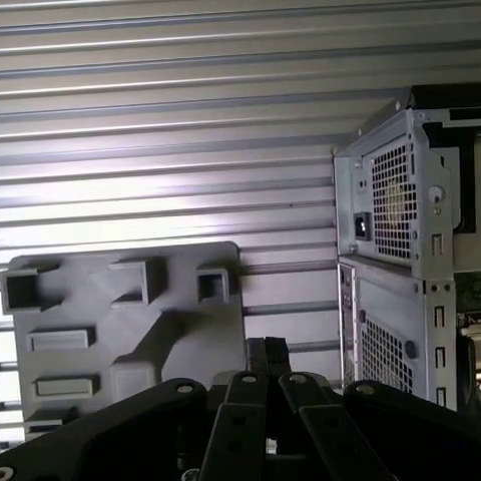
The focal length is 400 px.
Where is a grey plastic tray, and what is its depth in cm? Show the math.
Location: (114, 323)
Endpoints: (17, 347), (240, 304)
Apparent size = √((240 - 17)² + (347 - 304)²) = 227 px
Physical size ≈ 21.6 cm
Distance from the camera = focal length · physical size / apparent size = 400 · 21.6 / 227 = 38.1 cm
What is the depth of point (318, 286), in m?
0.378
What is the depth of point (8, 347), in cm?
38.1
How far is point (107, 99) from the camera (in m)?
0.368
